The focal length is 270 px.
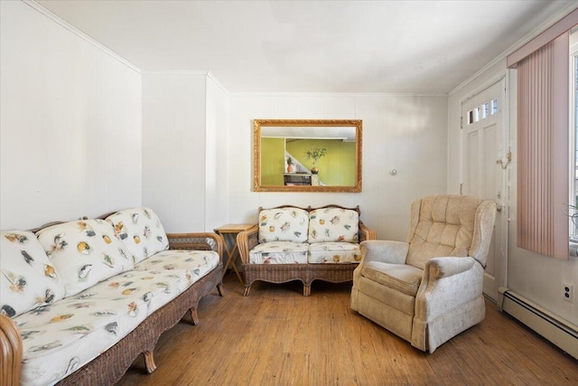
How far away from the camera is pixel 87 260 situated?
181cm

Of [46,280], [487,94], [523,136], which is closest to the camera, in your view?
[46,280]

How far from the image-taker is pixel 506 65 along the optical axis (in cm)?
248

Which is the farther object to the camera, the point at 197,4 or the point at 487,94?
the point at 487,94

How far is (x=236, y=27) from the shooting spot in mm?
2160

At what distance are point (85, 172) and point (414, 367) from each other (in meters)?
2.96

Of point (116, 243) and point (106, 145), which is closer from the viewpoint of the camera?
point (116, 243)

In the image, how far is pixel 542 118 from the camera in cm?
202

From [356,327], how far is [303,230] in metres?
1.38

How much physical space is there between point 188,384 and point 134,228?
1.47 meters

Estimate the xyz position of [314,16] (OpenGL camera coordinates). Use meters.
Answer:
(0.19, 1.32, -1.99)

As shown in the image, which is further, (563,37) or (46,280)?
(563,37)

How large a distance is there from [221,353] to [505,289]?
2.51m

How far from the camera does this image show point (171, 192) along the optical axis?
3062mm

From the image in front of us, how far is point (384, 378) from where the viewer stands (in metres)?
1.60

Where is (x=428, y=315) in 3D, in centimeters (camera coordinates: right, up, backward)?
(95, -83, -181)

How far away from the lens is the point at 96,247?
1939 millimetres

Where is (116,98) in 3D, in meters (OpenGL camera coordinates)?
(-1.74, 0.96, -2.70)

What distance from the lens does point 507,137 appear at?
2467mm

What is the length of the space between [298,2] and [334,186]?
7.42 ft

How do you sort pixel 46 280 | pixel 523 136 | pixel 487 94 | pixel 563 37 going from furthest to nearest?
1. pixel 487 94
2. pixel 523 136
3. pixel 563 37
4. pixel 46 280

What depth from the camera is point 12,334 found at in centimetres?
98

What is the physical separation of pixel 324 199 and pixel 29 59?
3.10 metres
